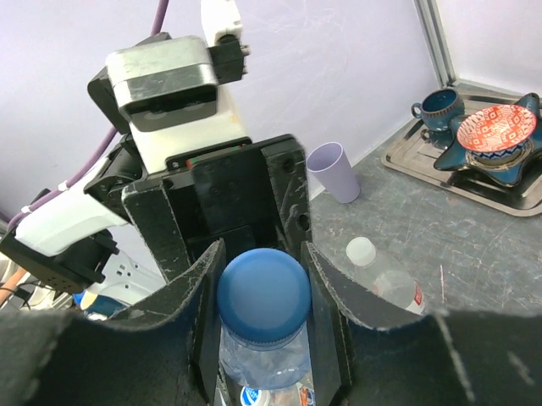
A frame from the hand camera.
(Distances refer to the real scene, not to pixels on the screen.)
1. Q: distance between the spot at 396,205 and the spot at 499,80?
Estimated: 38.3 centimeters.
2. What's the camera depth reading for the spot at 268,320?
10.7 centimeters from the camera.
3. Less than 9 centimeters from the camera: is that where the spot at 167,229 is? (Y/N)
N
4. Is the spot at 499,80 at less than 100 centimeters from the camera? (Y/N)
Y
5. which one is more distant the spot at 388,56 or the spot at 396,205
The spot at 388,56, it's more distant.
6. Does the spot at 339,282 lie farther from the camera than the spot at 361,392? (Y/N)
Y
